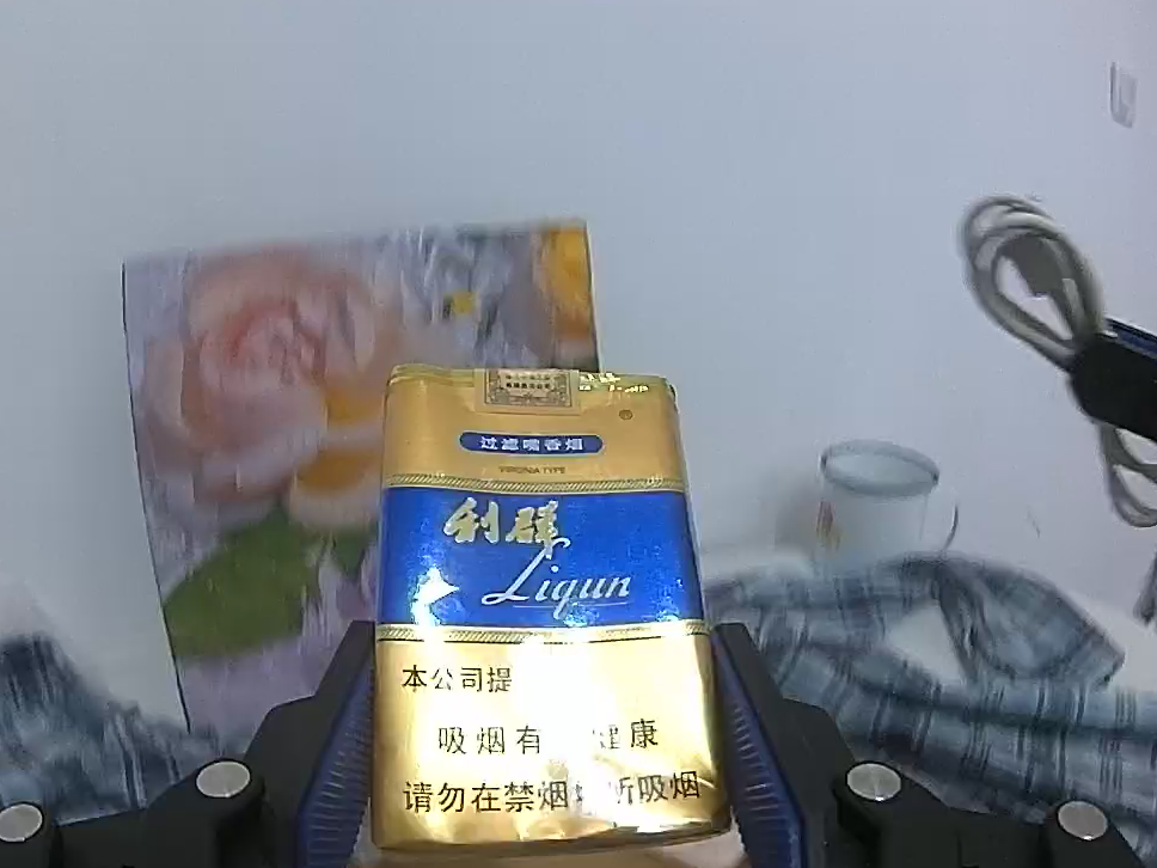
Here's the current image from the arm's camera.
Distance of the floral panel from the lens? I need it in cm.
41.4cm

How wide do my fingers need to spread to hold the gold-and-blue soft cigarette pack? I need it in cm.
5.1cm

How much distance separates the camera from the plaid cloth? I need it in cm.
47.5cm

which of the gold-and-blue soft cigarette pack and the white mug does the camera see from farther away
the white mug

